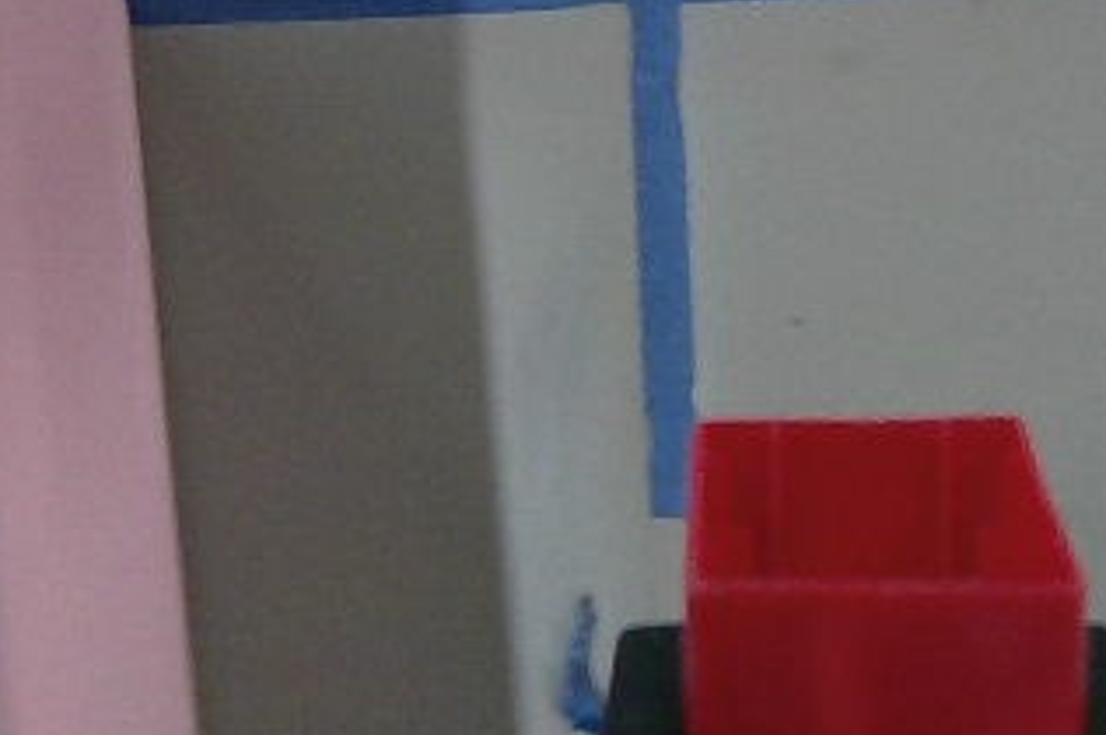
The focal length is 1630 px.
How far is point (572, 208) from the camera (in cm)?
30.6
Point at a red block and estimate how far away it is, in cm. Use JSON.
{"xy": [883, 589], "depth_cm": 13.0}
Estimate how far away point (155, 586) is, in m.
0.293
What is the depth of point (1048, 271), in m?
0.307
